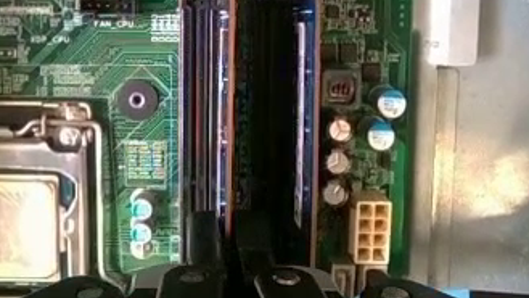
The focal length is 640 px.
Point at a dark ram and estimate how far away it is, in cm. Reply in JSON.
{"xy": [264, 121], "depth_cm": 16.7}
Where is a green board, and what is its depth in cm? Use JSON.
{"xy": [49, 5], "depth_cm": 18.5}
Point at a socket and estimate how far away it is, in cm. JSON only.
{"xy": [4, 226], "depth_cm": 18.7}
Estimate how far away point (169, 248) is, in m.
0.191
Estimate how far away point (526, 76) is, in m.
0.204
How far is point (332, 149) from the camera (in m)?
0.179
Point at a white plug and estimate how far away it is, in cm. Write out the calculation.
Pixel: (365, 232)
Opposite edges: (351, 227), (391, 227)
Size in the image = 391 − 351 = 40 px
Physical size ≈ 1.2 cm
Depth = focal length × physical size ÷ size in the image = 640 × 1.2 ÷ 40 = 19.2 cm
